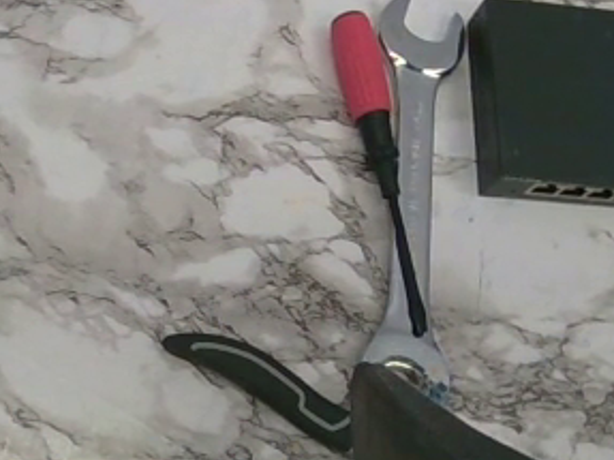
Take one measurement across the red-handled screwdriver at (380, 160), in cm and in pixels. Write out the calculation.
Real span ≈ 16.4 cm
Endpoints: (350, 11), (415, 335)
Span in pixels = √((415 − 350)² + (335 − 11)²) = 330 px
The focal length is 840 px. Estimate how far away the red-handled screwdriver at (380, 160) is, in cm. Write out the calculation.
Depth = focal length × real span / span in pixels = 840 × 16.4 / 330 = 41.7 cm
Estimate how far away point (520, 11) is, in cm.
42.1
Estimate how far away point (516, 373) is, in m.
0.389
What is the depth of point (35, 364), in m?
0.365
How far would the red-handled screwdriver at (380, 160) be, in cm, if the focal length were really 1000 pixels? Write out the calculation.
Depth = focal length × real span / span in pixels = 1000 × 16.4 / 330 = 49.7 cm
